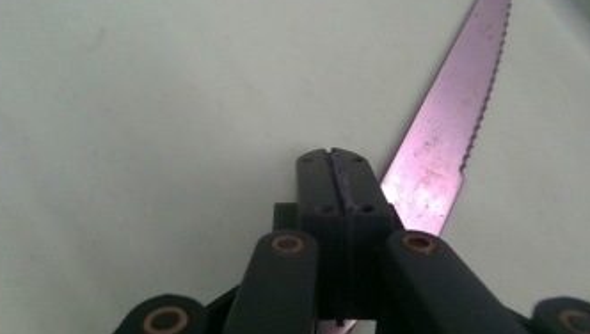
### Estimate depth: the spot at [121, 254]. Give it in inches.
Close to 4.4 inches.

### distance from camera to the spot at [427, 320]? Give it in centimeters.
Maybe 5.5 centimeters.

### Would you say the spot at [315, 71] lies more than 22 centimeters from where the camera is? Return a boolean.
false

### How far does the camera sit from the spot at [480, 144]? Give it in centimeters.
Close to 11.1 centimeters.

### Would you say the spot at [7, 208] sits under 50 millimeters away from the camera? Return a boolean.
false

